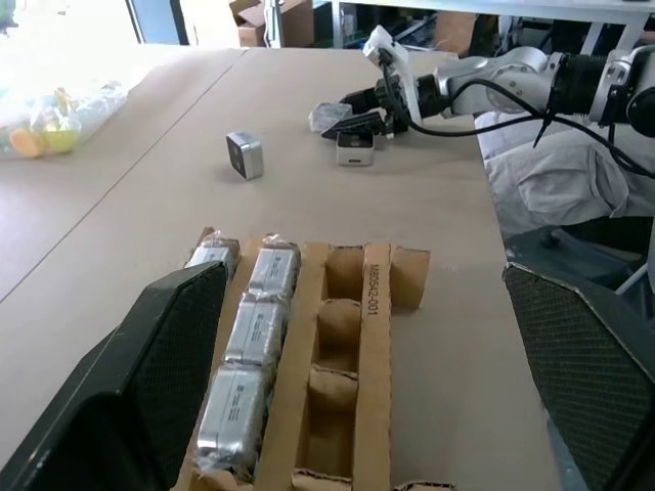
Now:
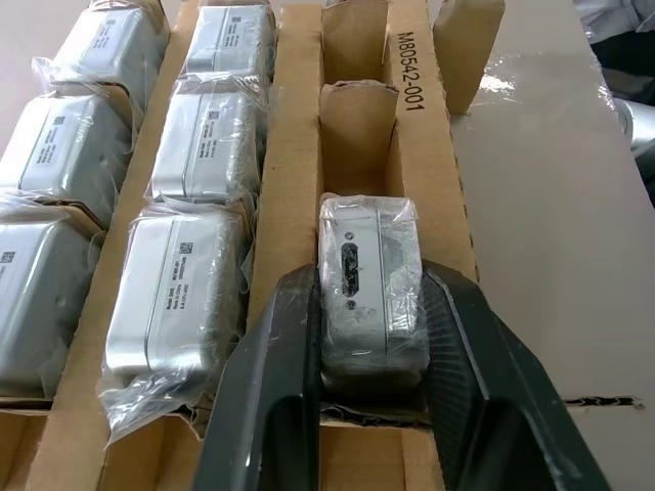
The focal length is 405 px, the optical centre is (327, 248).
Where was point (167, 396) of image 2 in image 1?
[223, 462]
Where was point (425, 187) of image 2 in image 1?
[370, 362]
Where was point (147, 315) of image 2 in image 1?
[219, 422]
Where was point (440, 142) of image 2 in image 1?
[383, 335]
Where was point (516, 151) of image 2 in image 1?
[450, 334]
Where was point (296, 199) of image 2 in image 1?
[299, 365]
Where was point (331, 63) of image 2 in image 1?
[332, 277]
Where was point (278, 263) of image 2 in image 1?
[286, 400]
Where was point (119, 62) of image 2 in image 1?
hidden
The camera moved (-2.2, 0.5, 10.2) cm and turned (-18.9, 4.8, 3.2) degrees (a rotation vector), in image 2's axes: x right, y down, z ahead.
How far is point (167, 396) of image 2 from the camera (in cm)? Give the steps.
Same point in image 1: (223, 462)
Lens distortion: small
Corrected for the turn = (223, 462) rotated by (18.9, -4.8, -3.2) degrees = (207, 320)
Parallax in y = 320 − 396 = -76 px
Pixels from centre = 320 − 248 = 72 px
Depth = (focal length × move down − pixels from centre × move ahead) ÷ parallax = (405 × 0.5 − 72 × 10.2) ÷ (-76) = (202.5 − 734.4) ÷ (-76) = -531.9 ÷ (-76) = 7.0 cm
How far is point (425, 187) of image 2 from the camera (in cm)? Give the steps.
Same point in image 1: (370, 362)
Lens distortion: small
Corrected for the turn = (370, 362) rotated by (18.9, -4.8, -3.2) degrees = (337, 224)
Parallax in x = 337 − 425 = -88 px
Pixels from centre = 337 − 327 = 10 px
Depth = (focal length × move right − pixels from centre × move ahead) ÷ parallax = (405 × (-2.2) − 10 × 10.2) ÷ (-88) = (-891 − 102) ÷ (-88) = -993 ÷ (-88) = 11.3 cm
